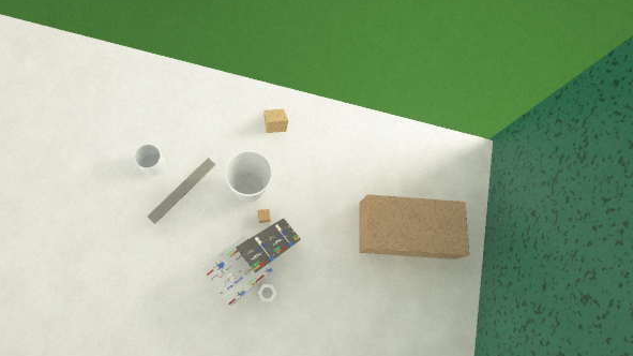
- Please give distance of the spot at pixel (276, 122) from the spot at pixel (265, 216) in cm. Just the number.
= 19.5
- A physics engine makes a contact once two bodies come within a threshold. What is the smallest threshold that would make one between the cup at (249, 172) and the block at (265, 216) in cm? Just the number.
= 2.1
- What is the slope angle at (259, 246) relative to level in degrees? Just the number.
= 45
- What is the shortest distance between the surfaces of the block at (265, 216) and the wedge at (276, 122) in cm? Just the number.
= 17.3
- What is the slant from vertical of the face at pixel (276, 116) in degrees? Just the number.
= 43
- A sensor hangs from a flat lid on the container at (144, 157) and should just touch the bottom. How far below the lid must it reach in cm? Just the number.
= 5.3
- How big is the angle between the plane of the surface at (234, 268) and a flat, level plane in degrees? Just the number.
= 0
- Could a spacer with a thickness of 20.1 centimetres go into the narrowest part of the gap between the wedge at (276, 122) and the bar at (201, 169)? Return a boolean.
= False
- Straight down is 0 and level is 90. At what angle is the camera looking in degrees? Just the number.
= 18
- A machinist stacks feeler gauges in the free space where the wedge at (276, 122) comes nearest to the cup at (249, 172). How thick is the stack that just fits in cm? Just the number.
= 9.0
